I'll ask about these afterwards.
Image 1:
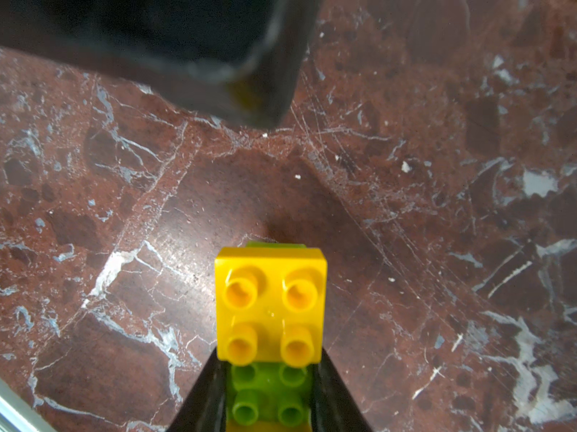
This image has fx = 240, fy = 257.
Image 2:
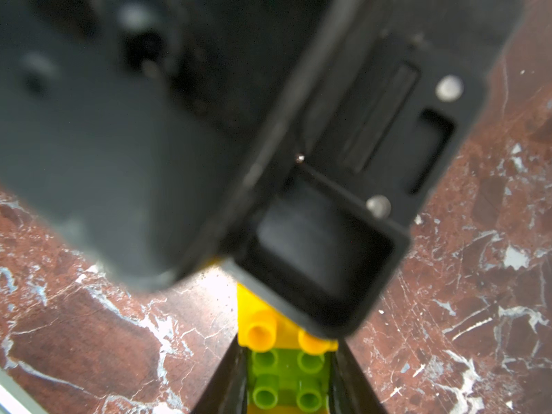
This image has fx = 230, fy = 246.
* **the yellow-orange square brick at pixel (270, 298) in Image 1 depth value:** 0.074 m
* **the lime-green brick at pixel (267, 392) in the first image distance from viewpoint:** 0.081 m
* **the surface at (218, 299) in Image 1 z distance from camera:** 0.073 m
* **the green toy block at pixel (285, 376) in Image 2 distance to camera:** 0.081 m
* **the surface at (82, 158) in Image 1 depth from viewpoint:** 0.142 m
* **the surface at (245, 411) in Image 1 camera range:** 0.081 m
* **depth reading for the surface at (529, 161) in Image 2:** 0.143 m
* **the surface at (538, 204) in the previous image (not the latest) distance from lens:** 0.160 m
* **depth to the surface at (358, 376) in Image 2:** 0.068 m
